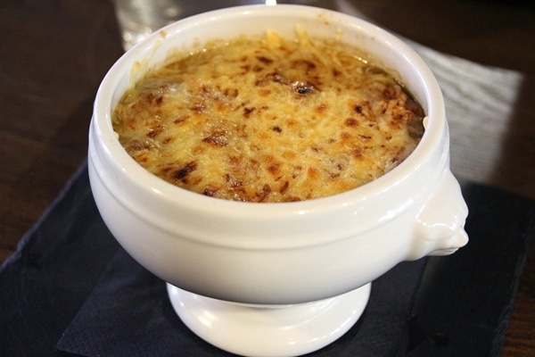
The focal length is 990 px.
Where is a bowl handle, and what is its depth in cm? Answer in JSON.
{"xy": [440, 220], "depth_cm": 35.4}
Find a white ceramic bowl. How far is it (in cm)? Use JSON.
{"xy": [284, 228], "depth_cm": 33.0}
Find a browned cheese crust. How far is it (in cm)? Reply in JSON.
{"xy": [268, 120], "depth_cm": 38.9}
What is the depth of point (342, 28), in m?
0.419
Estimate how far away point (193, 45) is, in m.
0.429
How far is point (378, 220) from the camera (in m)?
0.340
